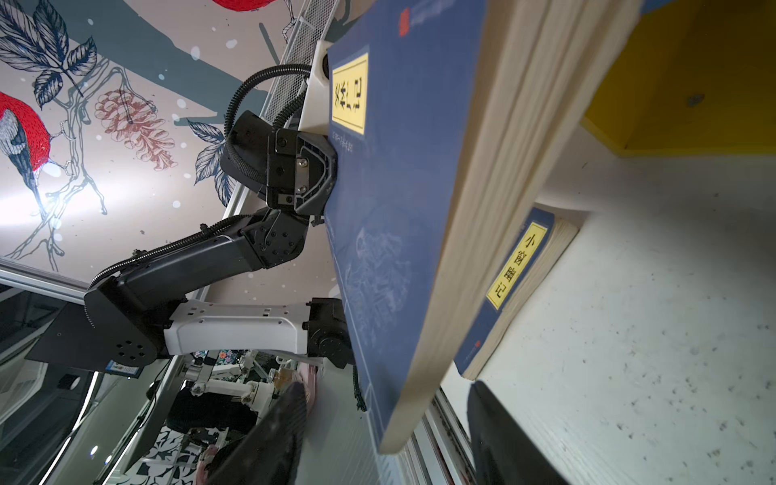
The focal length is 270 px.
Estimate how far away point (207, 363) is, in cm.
84.3
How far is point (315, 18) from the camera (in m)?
0.580
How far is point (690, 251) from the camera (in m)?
0.183
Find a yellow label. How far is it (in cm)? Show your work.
Pixel: (510, 273)
Edge pixels: (492, 303), (541, 225)
Size in the image = √((541 − 492)² + (303 − 225)²) = 92 px
True size ≈ 9.1 cm
Distance from the camera = focal length × true size ÷ size in the image = 270 × 9.1 ÷ 92 = 26.7 cm
